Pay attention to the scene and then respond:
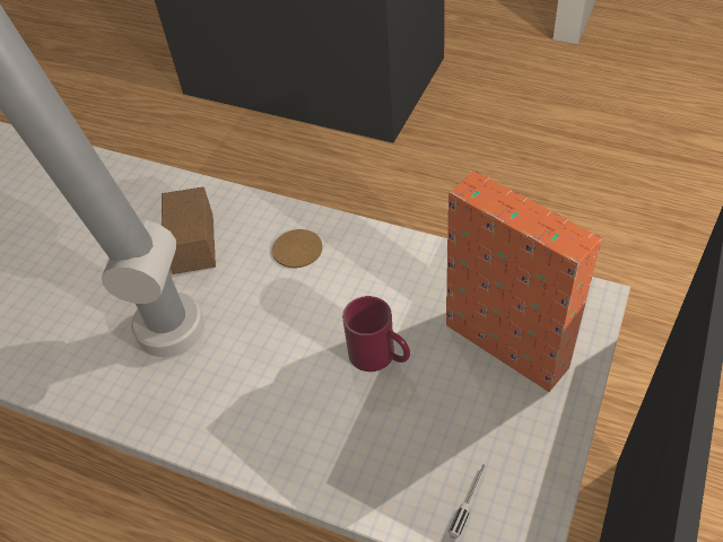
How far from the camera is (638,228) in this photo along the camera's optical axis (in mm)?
2089

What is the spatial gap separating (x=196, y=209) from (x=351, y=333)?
0.389 metres

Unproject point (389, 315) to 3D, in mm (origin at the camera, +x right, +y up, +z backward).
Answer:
(41, -65, -1112)

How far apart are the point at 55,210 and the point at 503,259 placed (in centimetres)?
86.8

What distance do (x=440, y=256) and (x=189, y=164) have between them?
1.329 m

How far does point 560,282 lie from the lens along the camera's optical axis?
3.027 ft

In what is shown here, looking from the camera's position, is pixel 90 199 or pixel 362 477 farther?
pixel 362 477

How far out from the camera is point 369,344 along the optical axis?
1.093 meters

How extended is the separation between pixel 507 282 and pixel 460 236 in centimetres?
8.8

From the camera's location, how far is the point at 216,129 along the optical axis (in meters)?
2.494

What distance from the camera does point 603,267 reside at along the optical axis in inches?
79.15

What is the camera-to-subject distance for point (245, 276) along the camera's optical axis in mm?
1288

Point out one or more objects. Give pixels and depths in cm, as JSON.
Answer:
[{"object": "screwdriver", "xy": [462, 513], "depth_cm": 98.1}, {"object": "coaster", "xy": [297, 248], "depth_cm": 131.3}, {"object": "box", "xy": [516, 278], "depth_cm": 98.1}]

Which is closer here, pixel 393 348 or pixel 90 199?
pixel 90 199

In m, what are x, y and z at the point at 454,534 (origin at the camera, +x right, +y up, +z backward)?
(0.119, -0.336, -0.965)

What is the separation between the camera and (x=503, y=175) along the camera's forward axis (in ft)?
7.426

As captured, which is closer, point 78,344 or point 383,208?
point 78,344

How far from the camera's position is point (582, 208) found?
2154mm
